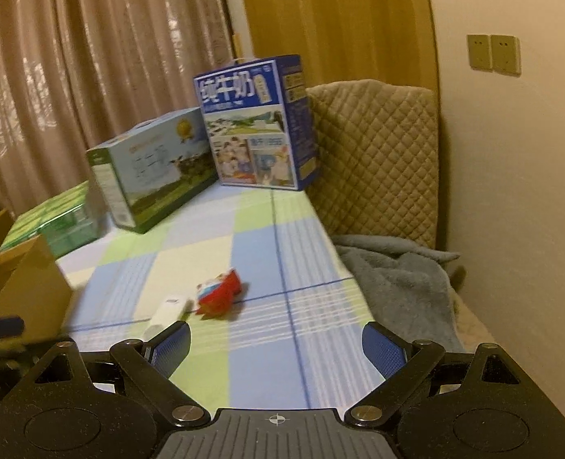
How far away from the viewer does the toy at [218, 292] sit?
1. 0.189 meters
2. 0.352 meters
2.
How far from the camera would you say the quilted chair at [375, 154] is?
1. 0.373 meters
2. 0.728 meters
2.
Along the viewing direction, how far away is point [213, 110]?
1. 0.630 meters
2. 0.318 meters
1.
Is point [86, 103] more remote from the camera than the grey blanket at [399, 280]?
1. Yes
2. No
1.
